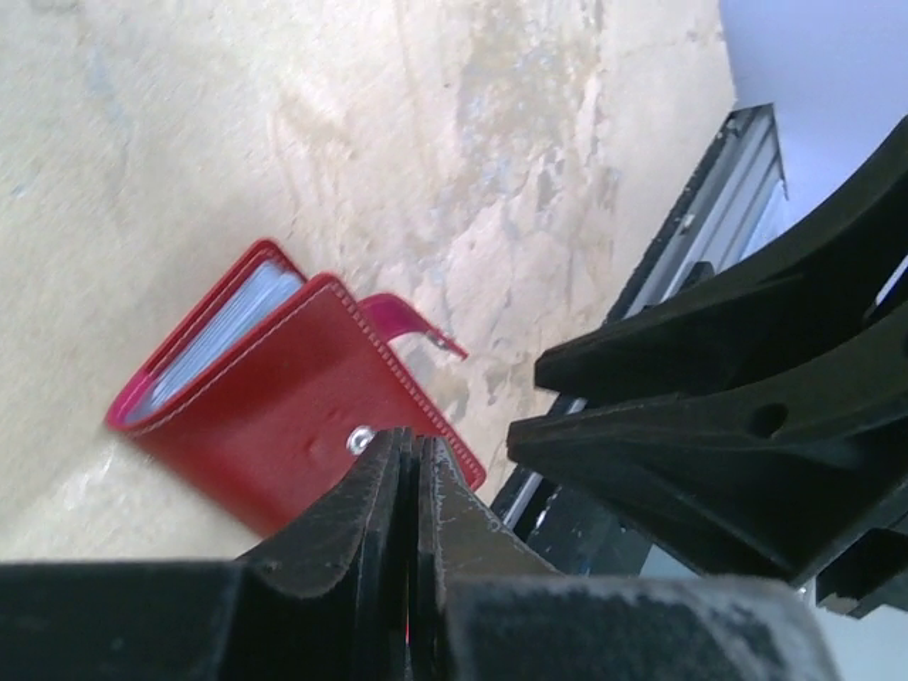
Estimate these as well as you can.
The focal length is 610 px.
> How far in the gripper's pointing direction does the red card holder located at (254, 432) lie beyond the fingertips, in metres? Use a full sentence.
To be level with the red card holder located at (254, 432), the gripper must still advance 0.017 metres.
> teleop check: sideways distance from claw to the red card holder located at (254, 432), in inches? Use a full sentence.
The side offset from the fingertips to the red card holder located at (254, 432) works out to 1.9 inches left.
